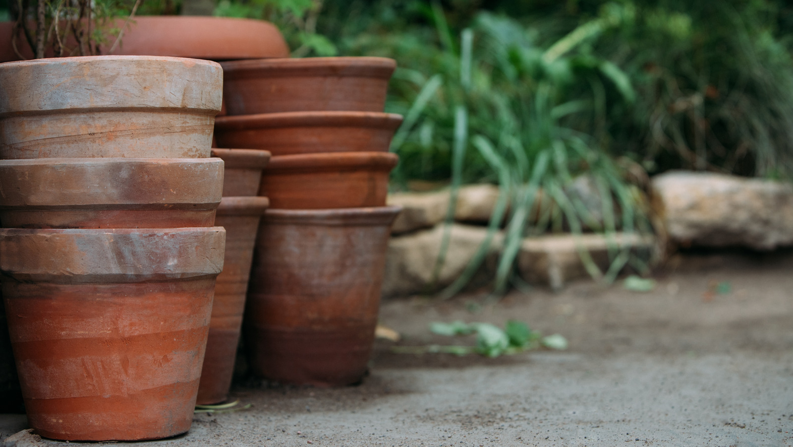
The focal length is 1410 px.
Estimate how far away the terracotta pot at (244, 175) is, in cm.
384.2
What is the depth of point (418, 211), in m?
7.355
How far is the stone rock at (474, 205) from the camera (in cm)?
755.1
